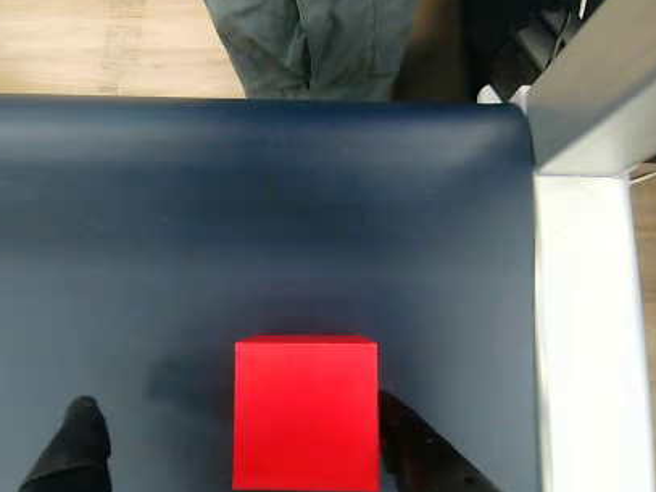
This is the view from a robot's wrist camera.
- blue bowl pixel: no blue bowl in this image
- dark blue tabletop position in the image: [118, 247]
